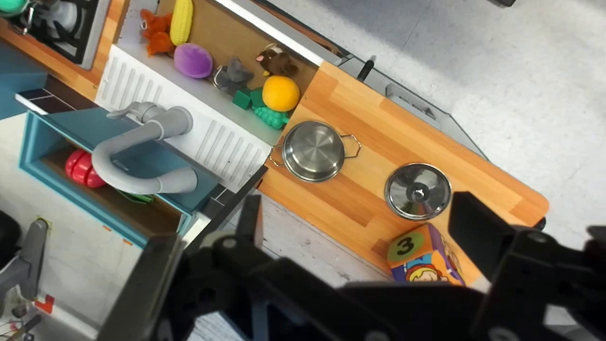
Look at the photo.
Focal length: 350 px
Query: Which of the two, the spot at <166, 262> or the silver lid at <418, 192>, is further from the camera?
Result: I think the silver lid at <418, 192>.
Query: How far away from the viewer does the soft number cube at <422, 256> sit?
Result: It's roughly 49.6 cm from the lens.
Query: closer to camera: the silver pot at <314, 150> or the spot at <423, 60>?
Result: The silver pot at <314, 150>, by the look of it.
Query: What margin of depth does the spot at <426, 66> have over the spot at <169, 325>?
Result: 99.0 cm farther.
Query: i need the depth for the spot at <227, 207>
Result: It's 48.0 cm away.
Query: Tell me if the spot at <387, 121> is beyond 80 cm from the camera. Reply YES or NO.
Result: NO
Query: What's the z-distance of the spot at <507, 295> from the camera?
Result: 8.1 cm, roughly.
